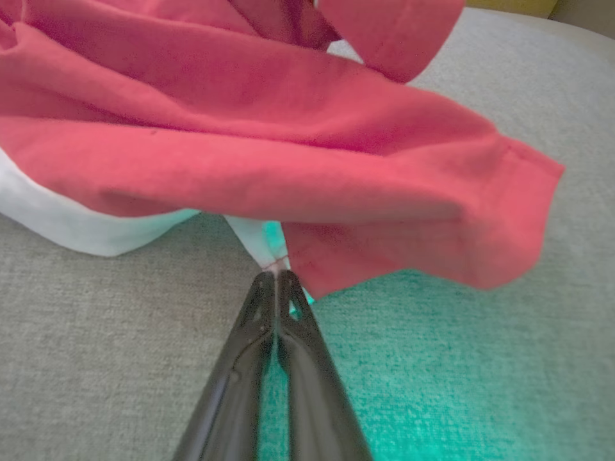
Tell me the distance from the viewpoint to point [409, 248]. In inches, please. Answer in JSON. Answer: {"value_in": 3.6}
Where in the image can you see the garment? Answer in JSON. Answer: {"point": [246, 128]}
